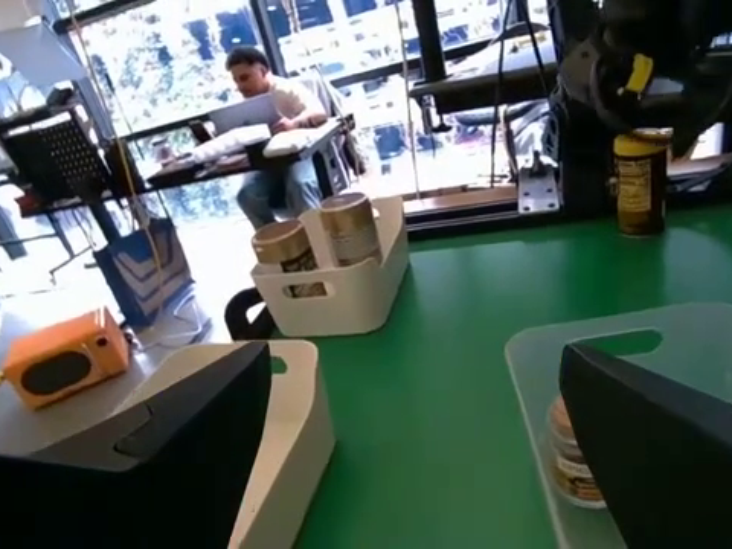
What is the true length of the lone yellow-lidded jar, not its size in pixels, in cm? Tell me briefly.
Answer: 11.5cm, roughly.
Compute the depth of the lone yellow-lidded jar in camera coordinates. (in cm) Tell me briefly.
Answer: I'd say 52.4cm.
